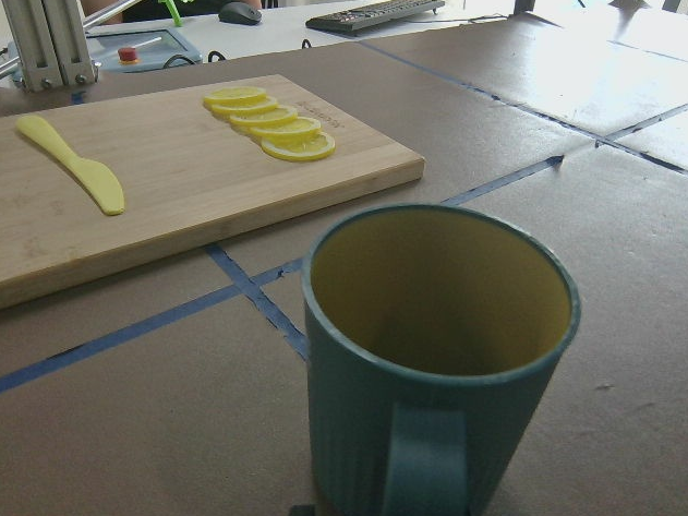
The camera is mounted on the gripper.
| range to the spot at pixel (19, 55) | 50.0 centimetres. |
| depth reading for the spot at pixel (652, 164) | 45.7 centimetres. |
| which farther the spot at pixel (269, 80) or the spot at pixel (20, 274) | The spot at pixel (269, 80). |
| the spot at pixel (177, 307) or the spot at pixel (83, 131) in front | The spot at pixel (177, 307). |
